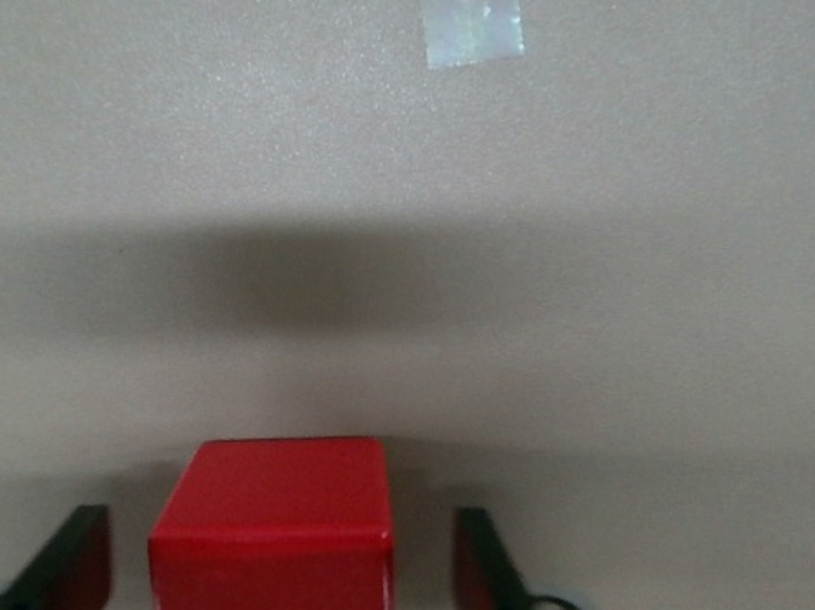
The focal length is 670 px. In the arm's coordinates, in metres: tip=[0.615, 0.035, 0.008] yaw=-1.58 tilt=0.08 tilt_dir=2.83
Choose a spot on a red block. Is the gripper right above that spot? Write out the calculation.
Red block: pixel (271, 541)
Where the gripper would land: (282, 530)
Offset right in the image: about 0.001 m
Offset up in the image: about 0.014 m
Image right, in the arm's axes = (cos(yaw), sin(yaw)) = (cos(-1.58), sin(-1.58)) = (-0.009, -1.000)
Image up, in the arm's axes = (-sin(yaw), cos(yaw)) = (1.000, -0.009)
Move = offset right * image right + offset up * image up = 0.001 * (-0.009, -1.000) + 0.014 * (1.000, -0.009) = (0.014, -0.001) m
Goal = tip + move = (0.615, 0.035) + (0.014, -0.001) = (0.629, 0.034) m
Distance to move = sqrt(0.014^2 + (-0.001)^2) = 0.014 m
Lined up (within 0.02 m)? 0.014 < 0.02, so yes
